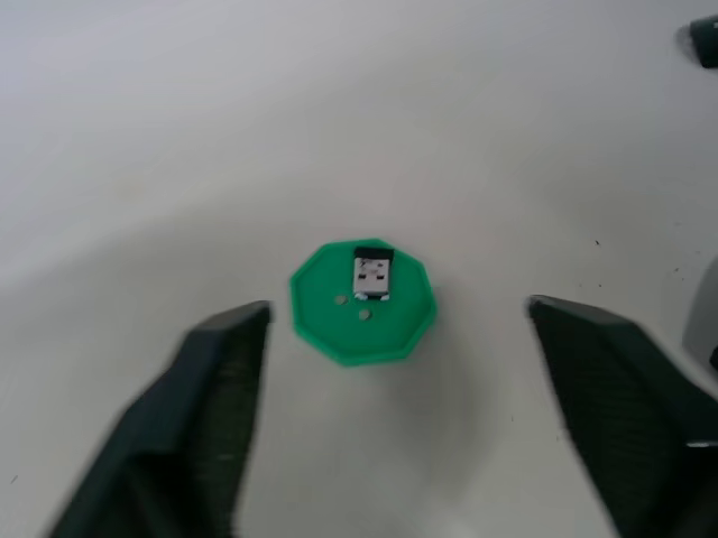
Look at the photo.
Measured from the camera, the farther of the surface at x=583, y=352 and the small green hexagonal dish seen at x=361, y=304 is the small green hexagonal dish seen at x=361, y=304.
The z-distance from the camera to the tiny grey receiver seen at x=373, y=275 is 15.2 cm.
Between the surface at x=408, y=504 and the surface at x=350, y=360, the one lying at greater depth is the surface at x=350, y=360.
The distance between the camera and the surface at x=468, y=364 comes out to 13.8 cm.
